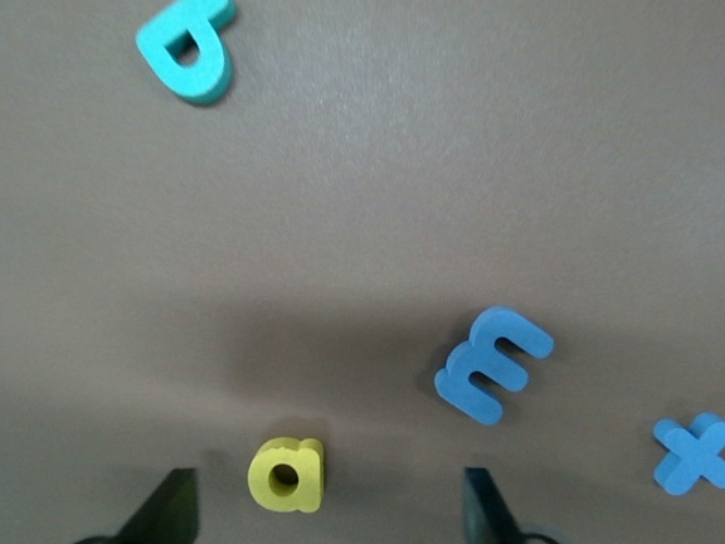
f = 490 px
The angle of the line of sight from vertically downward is 6 degrees.
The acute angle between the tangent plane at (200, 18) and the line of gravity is 83 degrees.
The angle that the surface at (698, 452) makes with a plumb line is 86 degrees.
